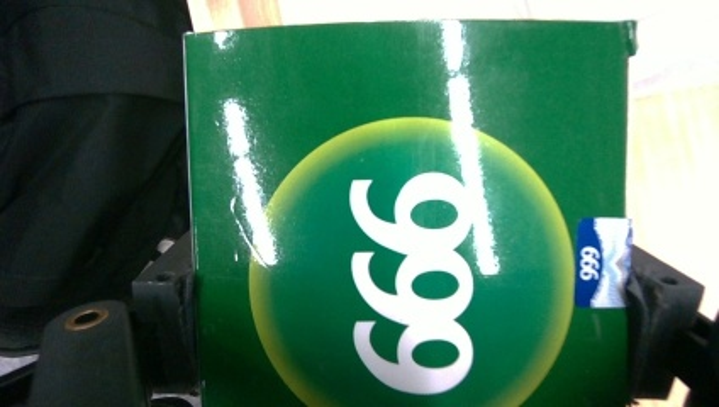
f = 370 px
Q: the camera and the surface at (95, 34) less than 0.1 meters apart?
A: No
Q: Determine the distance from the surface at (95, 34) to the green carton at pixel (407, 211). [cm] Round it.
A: 29 centimeters
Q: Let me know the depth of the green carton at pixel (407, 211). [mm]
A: 64 millimeters
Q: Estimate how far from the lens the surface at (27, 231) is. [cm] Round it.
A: 25 centimeters
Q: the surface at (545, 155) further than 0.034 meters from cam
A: Yes
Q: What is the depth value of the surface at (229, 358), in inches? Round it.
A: 3 inches
